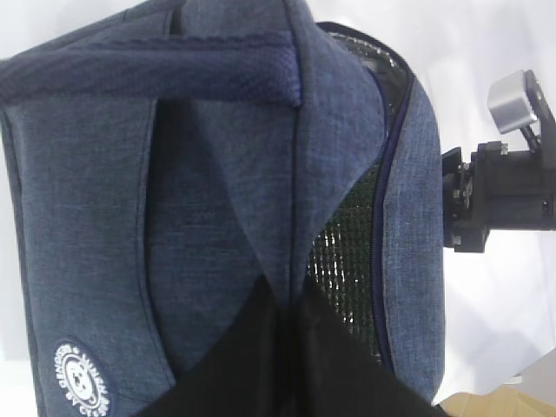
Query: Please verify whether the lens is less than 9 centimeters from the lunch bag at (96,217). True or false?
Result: False
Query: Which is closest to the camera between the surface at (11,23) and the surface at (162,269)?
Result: Comparing how far the surface at (11,23) and the surface at (162,269) are from the camera, the nearer is the surface at (162,269).
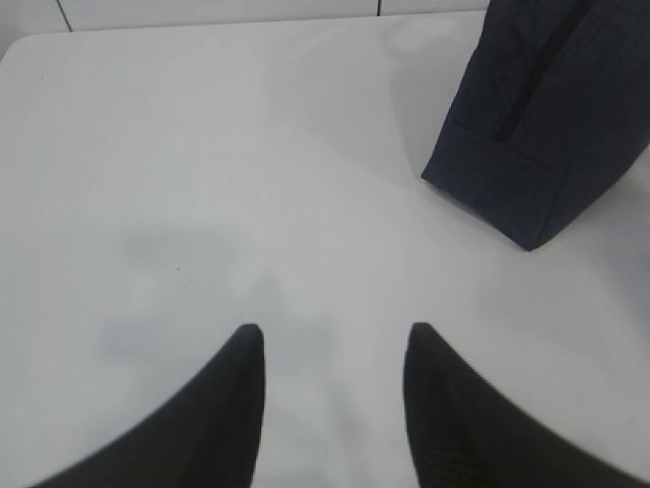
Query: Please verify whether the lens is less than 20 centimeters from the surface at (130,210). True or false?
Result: False
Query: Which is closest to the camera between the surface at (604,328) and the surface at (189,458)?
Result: Comparing how far the surface at (604,328) and the surface at (189,458) are from the camera, the nearer is the surface at (189,458).
